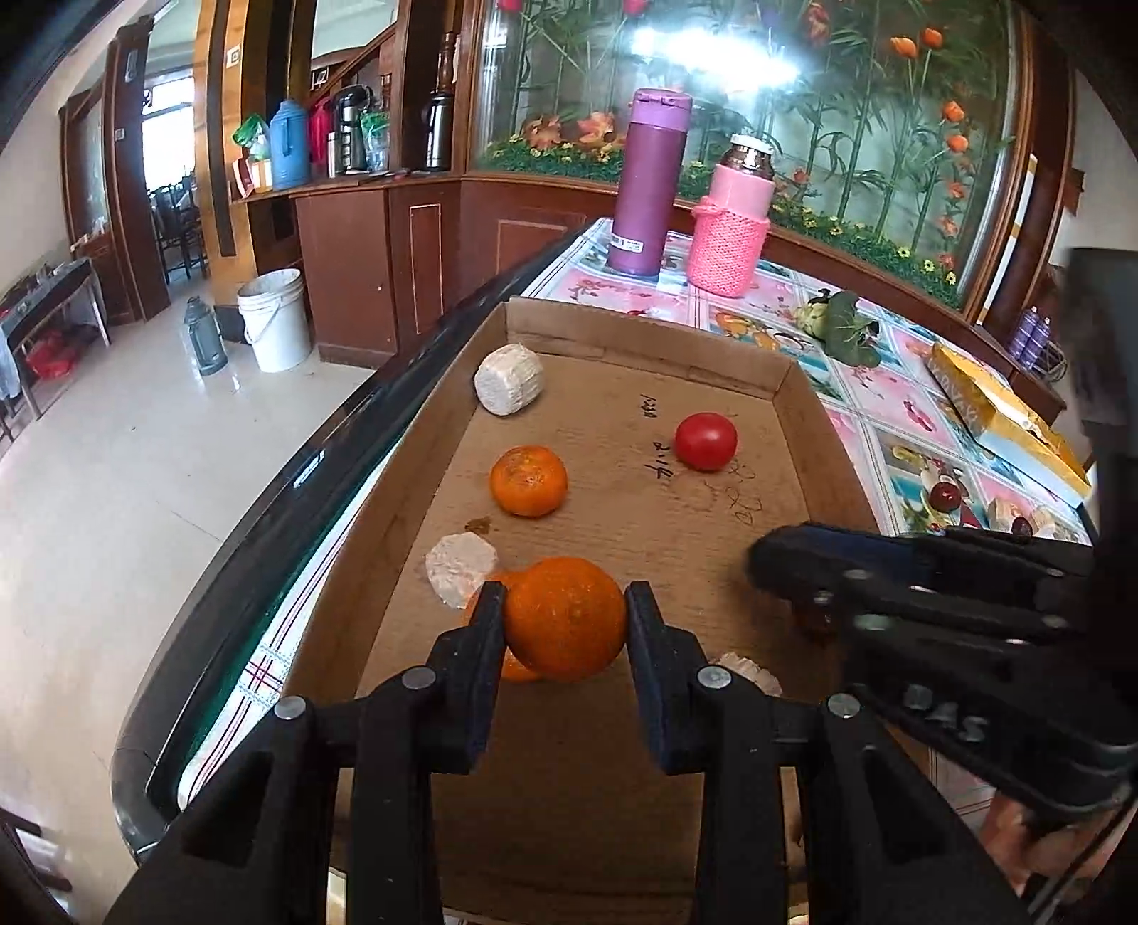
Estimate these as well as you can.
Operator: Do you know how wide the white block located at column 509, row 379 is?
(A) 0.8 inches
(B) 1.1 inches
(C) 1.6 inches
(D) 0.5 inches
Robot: C
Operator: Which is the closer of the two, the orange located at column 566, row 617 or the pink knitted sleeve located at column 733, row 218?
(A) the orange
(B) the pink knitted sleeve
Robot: A
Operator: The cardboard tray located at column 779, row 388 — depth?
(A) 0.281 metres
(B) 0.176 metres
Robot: A
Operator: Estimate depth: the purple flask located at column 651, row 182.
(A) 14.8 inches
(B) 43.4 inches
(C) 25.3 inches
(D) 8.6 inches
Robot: A
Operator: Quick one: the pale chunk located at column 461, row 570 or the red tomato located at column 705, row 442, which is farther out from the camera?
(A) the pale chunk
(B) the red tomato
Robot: B
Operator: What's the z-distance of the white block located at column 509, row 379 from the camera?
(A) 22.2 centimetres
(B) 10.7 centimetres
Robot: A
